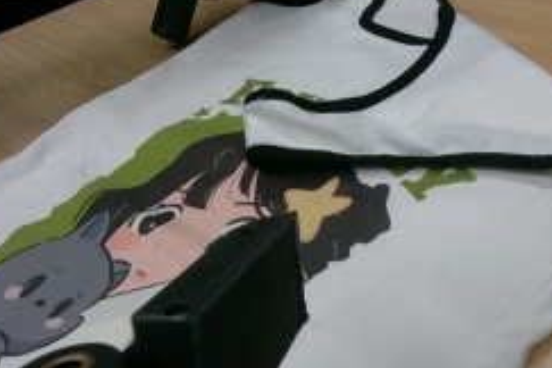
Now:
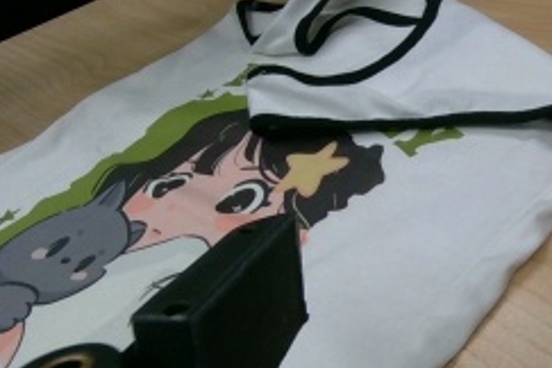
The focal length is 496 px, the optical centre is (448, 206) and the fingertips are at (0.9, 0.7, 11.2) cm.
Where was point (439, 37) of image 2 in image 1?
[451, 62]
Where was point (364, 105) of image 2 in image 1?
[369, 138]
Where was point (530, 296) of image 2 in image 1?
out of view
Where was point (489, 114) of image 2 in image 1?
[505, 157]
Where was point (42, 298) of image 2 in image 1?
[11, 348]
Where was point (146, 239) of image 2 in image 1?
[128, 283]
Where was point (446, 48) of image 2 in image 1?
[459, 76]
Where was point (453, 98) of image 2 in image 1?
[465, 135]
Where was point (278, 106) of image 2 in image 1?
[277, 135]
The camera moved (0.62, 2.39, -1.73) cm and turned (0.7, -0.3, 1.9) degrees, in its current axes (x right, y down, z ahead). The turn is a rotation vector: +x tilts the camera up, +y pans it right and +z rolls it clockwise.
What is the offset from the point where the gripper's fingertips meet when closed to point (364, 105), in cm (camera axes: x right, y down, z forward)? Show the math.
Same point in image 1: (369, 138)
Lens distortion: small
With the camera's turn undone = (369, 138) rotated by (-0.7, 0.3, -1.9) degrees = (370, 147)
Disparity in y = 147 − 105 = 42 px
Pixels from centre = 147 − 206 = -59 px
Depth = (focal length × move down − pixels from centre × move ahead) / disparity = (496 × 2.39 − (-59) × (-1.73)) / 42 = (1185.44 − 102.07) / 42 = 1083.37 / 42 = 25.8 cm
Right of the camera = (x − centre x) × depth / focal length = (364 − 448) × 25.8 / 496 = -4.4 cm
Down from the camera = (y − centre y) × depth / focal length = (105 − 206) × 25.8 / 496 = -5.3 cm
Offset = (right, down, depth) − fingertips = (-4.4, -5.3, 25.8) − (0.9, 0.7, 11.2) = (-5.3, -6.0, 14.6) cm
Between the fingers? no
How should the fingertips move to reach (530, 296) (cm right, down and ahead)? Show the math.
Same point in image 1: out of view, so can't triangulate
Depth by eye ≈ 16.8 cm
Right of the camera = (x − centre x) × depth / focal length = (530 − 448) × 16.8 / 496 = 2.8 cm
Down from the camera = (y − centre y) × depth / focal length = (296 − 206) × 16.8 / 496 = 3.0 cm
Offset = (right, down, depth) − fingertips = (2.8, 3.0, 16.8) − (0.9, 0.7, 11.2) = (1.9, 2.3, 5.6) cm
Between the fingers? no
